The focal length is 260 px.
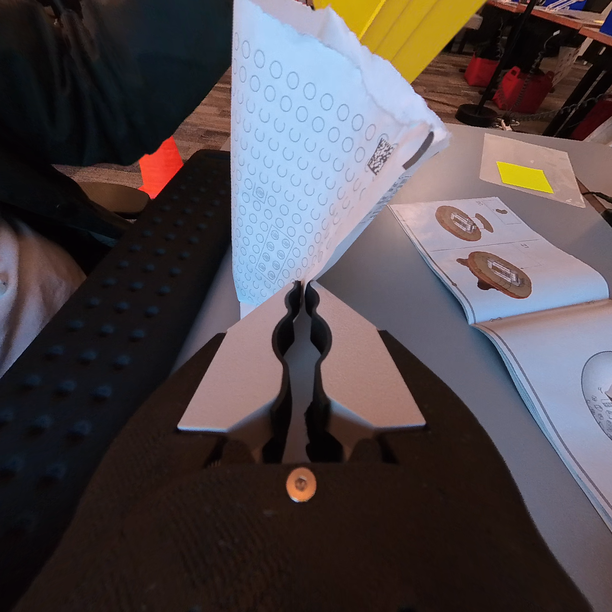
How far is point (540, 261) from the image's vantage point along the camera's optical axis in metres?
0.297

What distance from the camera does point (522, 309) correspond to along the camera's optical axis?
254 mm

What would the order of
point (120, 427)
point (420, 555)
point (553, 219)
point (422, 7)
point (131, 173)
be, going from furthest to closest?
point (131, 173), point (553, 219), point (422, 7), point (120, 427), point (420, 555)

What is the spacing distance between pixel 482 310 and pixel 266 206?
227mm

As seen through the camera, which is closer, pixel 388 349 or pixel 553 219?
pixel 388 349

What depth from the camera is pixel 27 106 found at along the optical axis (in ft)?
0.779

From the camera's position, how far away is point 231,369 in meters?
0.080

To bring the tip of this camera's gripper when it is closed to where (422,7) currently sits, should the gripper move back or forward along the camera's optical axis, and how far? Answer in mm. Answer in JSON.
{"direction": "forward", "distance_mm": 38}

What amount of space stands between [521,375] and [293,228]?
216 millimetres

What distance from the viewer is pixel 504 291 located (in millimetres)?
261

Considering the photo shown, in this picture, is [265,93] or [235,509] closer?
[235,509]

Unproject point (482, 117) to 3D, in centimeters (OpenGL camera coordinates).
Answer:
(167.7, 179.5, -244.5)

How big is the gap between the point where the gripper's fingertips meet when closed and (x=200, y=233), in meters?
0.160

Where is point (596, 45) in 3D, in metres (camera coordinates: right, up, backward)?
(1.984, 1.780, -1.752)

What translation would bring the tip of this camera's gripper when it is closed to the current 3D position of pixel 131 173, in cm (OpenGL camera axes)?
(-105.0, 78.3, -139.4)

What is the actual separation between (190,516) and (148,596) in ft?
0.033

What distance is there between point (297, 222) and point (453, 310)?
19.7cm

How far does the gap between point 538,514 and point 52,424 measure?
0.301 meters

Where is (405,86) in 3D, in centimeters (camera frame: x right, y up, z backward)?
(3.3, 7.3, -8.5)

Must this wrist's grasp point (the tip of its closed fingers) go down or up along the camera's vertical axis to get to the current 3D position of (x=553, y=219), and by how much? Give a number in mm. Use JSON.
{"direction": "up", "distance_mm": 109}

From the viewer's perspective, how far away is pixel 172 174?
1287 mm

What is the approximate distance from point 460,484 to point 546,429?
20.5 cm

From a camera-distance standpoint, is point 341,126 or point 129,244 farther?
point 129,244

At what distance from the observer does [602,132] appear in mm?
1904

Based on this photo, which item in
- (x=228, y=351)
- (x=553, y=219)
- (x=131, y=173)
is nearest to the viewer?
(x=228, y=351)

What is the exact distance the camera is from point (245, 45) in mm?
101

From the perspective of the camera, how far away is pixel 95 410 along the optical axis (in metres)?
0.157
